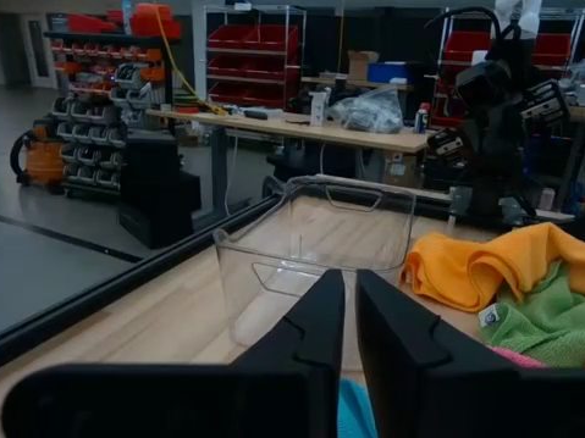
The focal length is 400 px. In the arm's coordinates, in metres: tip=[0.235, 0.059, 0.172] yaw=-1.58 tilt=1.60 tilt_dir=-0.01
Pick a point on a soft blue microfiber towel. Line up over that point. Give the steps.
Soft blue microfiber towel: at (356, 412)
Where the gripper would land: below the image
Offset right in the image ≈ 0.027 m
Offset up in the image ≈ 0.117 m
Image right, in the arm's axes = (cos(yaw), sin(yaw)) = (cos(-1.58), sin(-1.58)) = (-0.009, -1.000)
Image up, in the arm's axes = (-sin(yaw), cos(yaw)) = (1.000, -0.009)
Move = offset right × image right + offset up × image up = 0.027 × (-0.009, -1.000) + 0.117 × (1.000, -0.009) = (0.117, -0.028) m
Goal = tip + move = (0.235, 0.059) + (0.117, -0.028) = (0.352, 0.031) m
Distance to move = √(0.117² + (-0.028)²) = 0.120 m
Lined up to begin with (within 0.02 m)? 0.120 ≥ 0.02, so no
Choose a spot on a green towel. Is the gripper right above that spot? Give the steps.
Green towel: at (556, 341)
Where the gripper would land: below the image
Offset right in the image ≈ 0.165 m
Offset up in the image ≈ 0.139 m
Image right, in the arm's axes = (cos(yaw), sin(yaw)) = (cos(-1.58), sin(-1.58)) = (-0.009, -1.000)
Image up, in the arm's axes = (-sin(yaw), cos(yaw)) = (1.000, -0.009)
Move = offset right × image right + offset up × image up = 0.165 × (-0.009, -1.000) + 0.139 × (1.000, -0.009) = (0.138, -0.166) m
Goal = tip + move = (0.235, 0.059) + (0.138, -0.166) = (0.373, -0.107) m
Distance to move = √(0.138² + (-0.166)²) = 0.216 m
Lined up (within 0.02 m)? 0.216 ≥ 0.02, so no
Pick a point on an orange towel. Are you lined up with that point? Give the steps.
Orange towel: at (456, 270)
Where the gripper would land: below the image
Offset right in the image ≈ 0.165 m
Offset up in the image ≈ 0.339 m
Image right, in the arm's axes = (cos(yaw), sin(yaw)) = (cos(-1.58), sin(-1.58)) = (-0.009, -1.000)
Image up, in the arm's axes = (-sin(yaw), cos(yaw)) = (1.000, -0.009)
Move = offset right × image right + offset up × image up = 0.165 × (-0.009, -1.000) + 0.339 × (1.000, -0.009) = (0.338, -0.168) m
Goal = tip + move = (0.235, 0.059) + (0.338, -0.168) = (0.573, -0.109) m
Distance to move = √(0.338² + (-0.168)²) = 0.377 m
Lined up (within 0.02 m)? 0.377 ≥ 0.02, so no
